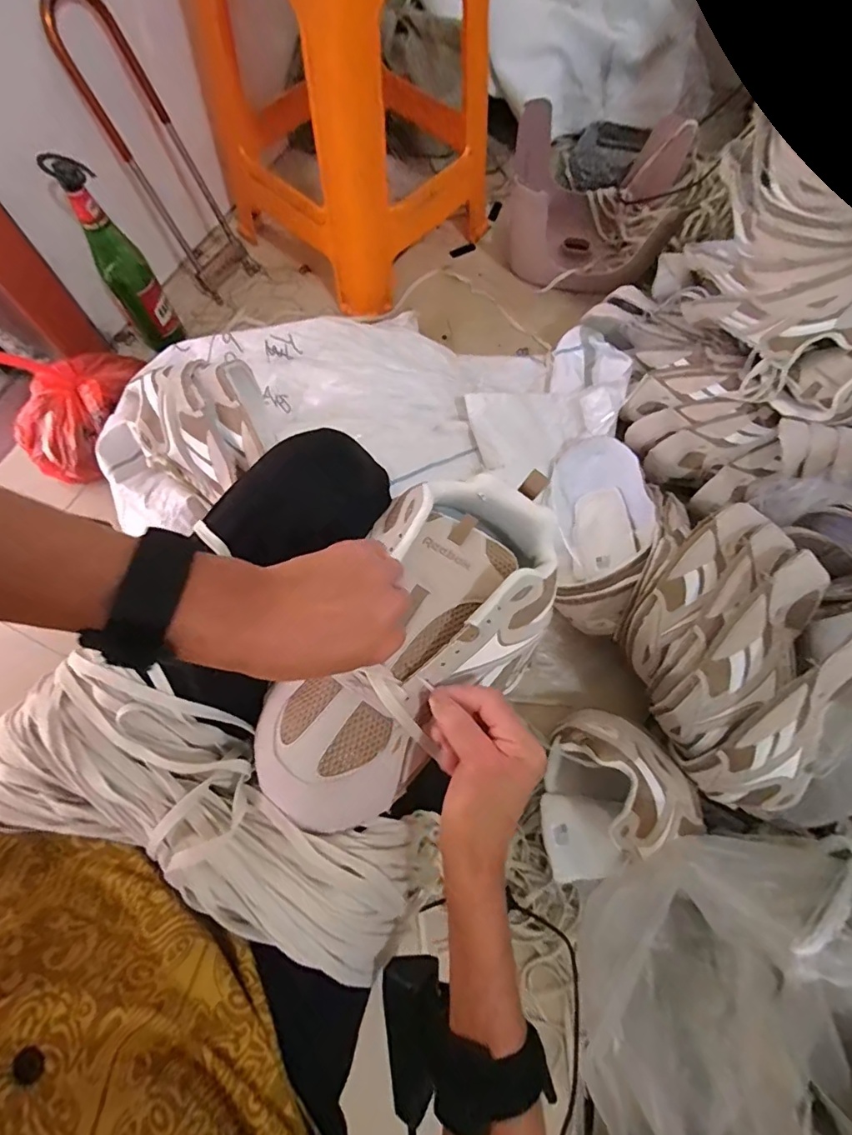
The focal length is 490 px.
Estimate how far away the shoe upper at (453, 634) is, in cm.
34.5
